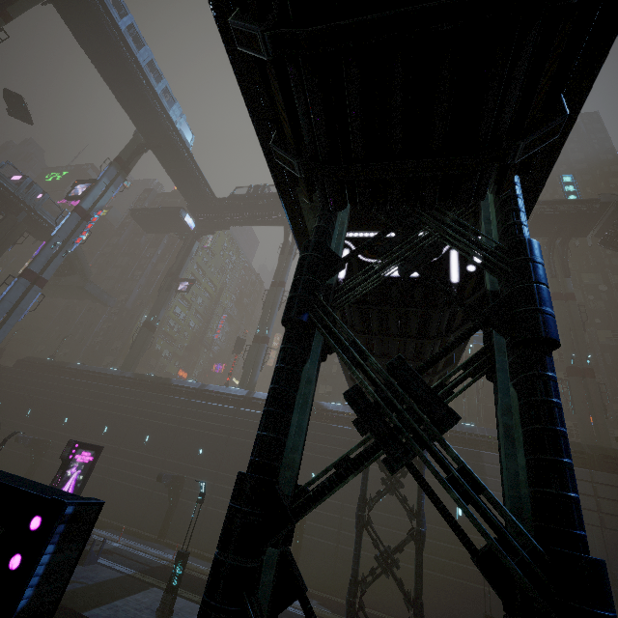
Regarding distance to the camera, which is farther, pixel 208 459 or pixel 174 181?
pixel 174 181

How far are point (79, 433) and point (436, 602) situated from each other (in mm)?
37733

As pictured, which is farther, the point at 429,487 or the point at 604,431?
the point at 604,431

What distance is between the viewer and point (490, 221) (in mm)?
4965

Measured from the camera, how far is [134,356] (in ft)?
144

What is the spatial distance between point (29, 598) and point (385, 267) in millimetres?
5713

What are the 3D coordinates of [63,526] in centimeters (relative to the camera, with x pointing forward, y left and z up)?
(311, 248, -219)

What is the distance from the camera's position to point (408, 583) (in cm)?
2236

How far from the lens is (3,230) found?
36719 mm

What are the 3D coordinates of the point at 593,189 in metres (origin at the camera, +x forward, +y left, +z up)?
(50.00, -46.02, 19.30)

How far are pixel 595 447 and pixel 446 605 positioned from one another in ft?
54.9

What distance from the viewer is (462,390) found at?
4039 millimetres

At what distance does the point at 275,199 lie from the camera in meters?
46.0

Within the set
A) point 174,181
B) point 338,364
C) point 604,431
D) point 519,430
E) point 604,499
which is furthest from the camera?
point 174,181

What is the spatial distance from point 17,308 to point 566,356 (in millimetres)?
54817

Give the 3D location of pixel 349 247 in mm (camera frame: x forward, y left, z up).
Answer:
(6473, -839, 1284)

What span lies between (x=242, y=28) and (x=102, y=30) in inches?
1672

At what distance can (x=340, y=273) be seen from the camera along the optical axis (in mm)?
6129

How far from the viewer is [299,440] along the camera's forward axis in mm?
3854

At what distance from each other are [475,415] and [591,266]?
30992 millimetres

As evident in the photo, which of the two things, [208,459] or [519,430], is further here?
[208,459]

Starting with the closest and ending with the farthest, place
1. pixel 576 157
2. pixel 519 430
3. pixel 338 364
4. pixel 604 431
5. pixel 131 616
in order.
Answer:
pixel 519 430 < pixel 131 616 < pixel 604 431 < pixel 338 364 < pixel 576 157

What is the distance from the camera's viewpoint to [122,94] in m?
36.2
